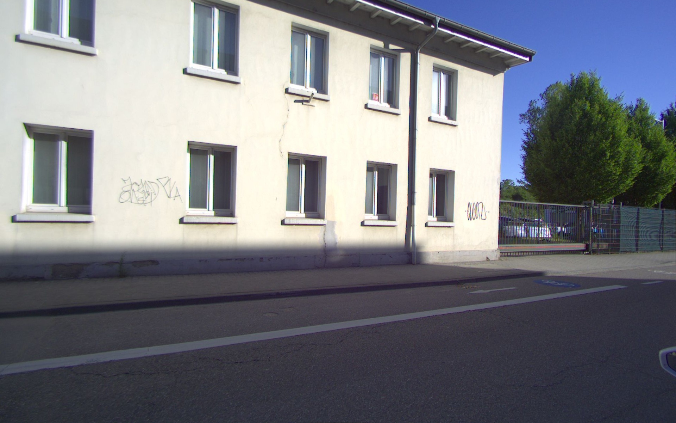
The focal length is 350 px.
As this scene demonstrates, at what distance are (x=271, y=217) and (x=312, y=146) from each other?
1990mm

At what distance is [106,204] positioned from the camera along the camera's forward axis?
666 cm

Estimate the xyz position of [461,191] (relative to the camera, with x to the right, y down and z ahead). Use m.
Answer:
(3.86, -0.70, 11.04)

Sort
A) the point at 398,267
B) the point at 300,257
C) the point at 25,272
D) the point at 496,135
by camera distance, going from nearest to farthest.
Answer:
the point at 25,272
the point at 300,257
the point at 398,267
the point at 496,135

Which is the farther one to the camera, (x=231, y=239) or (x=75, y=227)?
(x=231, y=239)

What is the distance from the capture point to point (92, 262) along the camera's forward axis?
6.56m

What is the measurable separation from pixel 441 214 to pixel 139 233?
8.35 metres

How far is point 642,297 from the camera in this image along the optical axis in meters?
6.92

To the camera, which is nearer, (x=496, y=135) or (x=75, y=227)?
(x=75, y=227)

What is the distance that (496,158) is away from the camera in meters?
11.7

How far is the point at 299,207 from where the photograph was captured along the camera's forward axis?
8.82 metres

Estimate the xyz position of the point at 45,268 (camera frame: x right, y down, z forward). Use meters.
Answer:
(-5.28, 0.93, 6.20)

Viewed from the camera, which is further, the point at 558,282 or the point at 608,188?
the point at 608,188

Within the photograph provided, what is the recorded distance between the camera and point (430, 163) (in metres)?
10.4

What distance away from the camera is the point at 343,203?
9059mm

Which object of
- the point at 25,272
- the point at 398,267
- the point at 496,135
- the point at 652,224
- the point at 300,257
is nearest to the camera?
the point at 25,272

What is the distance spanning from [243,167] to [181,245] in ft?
6.80

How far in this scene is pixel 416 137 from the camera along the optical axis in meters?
10.2

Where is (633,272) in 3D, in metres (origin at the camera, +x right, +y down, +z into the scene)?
(8.71, 1.67, 10.33)

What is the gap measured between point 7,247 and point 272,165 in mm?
4975

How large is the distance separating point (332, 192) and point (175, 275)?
405 cm

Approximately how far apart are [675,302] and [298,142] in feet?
27.3

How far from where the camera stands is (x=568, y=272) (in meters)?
10.2
